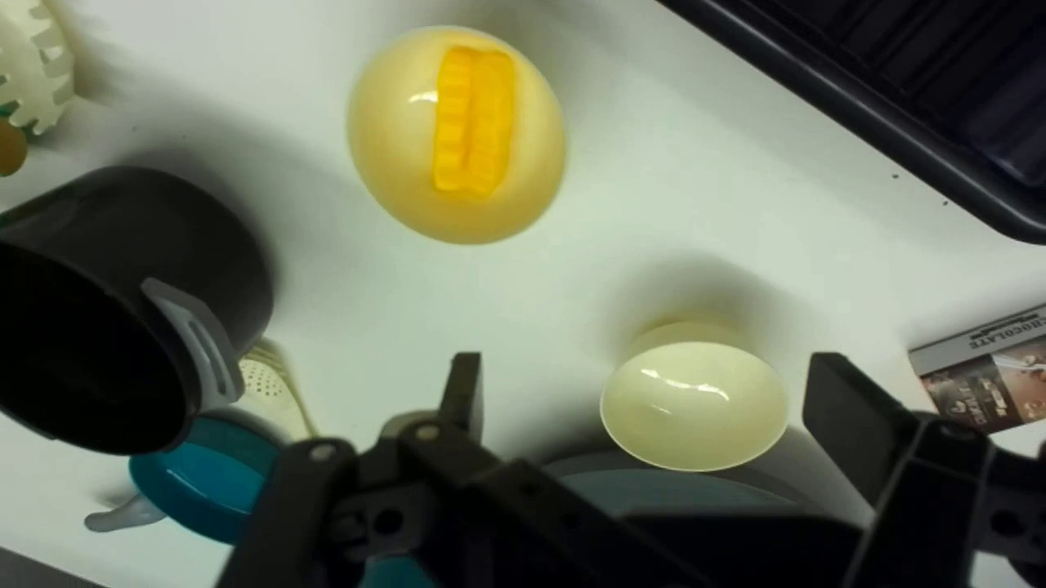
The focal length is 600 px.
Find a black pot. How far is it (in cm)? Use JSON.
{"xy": [163, 238], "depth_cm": 24.9}
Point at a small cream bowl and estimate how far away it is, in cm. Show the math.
Position in the image: (695, 403)
Opposite edges: (630, 343), (750, 460)
Size in pixels = √((750 - 630)² + (460 - 343)²) = 168 px
Actual size ≈ 8.0 cm
Depth = focal length · actual size / size in pixels = 600 · 8.0 / 168 = 28.6 cm
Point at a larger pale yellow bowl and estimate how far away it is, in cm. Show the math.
Position in the image: (383, 155)
Opposite edges: (347, 135), (565, 135)
Size in pixels = 565 - 347 = 218 px
Actual size ≈ 8.2 cm
Depth = focal length · actual size / size in pixels = 600 · 8.2 / 218 = 22.6 cm
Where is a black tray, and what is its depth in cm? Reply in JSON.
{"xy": [882, 107], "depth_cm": 19.0}
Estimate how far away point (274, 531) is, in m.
0.089
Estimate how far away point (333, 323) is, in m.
0.328
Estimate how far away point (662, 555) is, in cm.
7.6
